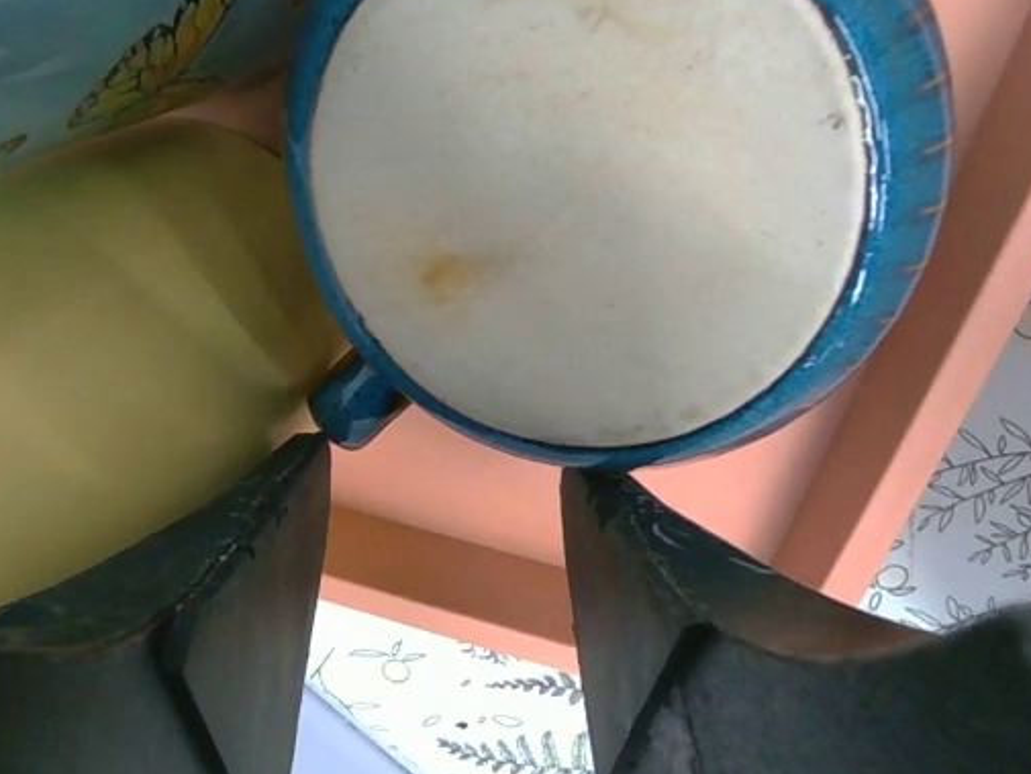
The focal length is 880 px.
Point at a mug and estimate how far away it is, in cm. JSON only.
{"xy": [621, 76], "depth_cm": 9.6}
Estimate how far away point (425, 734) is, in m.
0.250
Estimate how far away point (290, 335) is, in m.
0.147
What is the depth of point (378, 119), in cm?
10.9
